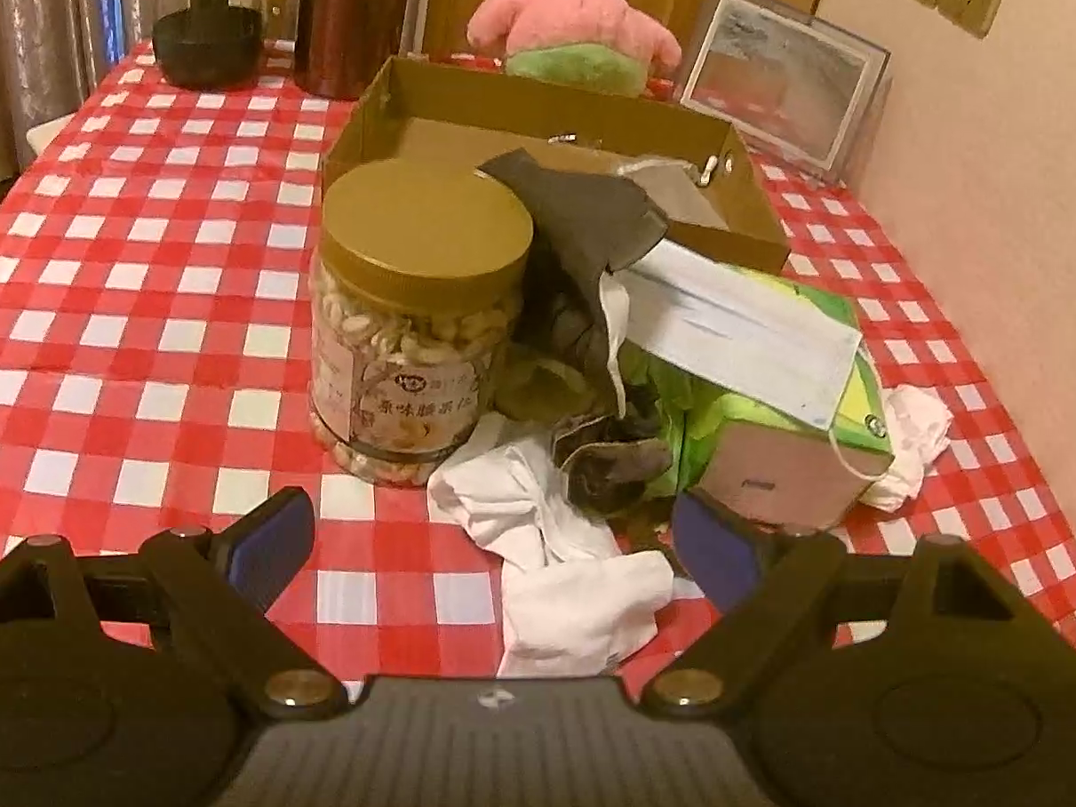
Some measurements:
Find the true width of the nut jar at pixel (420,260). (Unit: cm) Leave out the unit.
8.5

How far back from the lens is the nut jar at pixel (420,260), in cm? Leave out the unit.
25.3

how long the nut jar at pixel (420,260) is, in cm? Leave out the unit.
15.8

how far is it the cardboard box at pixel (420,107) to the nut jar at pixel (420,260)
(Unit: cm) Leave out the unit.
39.9

